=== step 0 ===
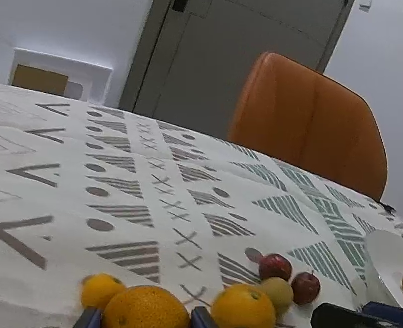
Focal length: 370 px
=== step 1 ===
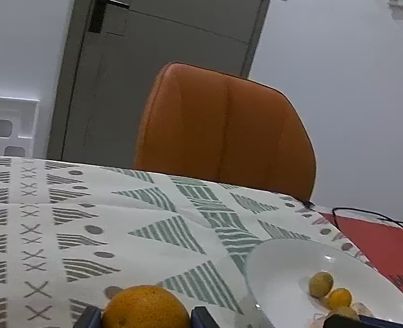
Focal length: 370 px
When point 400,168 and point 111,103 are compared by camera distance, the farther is point 111,103.
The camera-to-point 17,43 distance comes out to 1.412 m.
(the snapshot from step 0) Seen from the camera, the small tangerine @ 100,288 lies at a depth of 0.172 m.
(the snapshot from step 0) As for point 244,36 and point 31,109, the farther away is point 244,36.
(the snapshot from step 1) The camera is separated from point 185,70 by 0.798 m.
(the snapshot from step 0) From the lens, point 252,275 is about 0.268 m away.
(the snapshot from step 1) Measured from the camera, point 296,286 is 0.353 m away.
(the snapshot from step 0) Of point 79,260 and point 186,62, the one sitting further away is point 186,62.
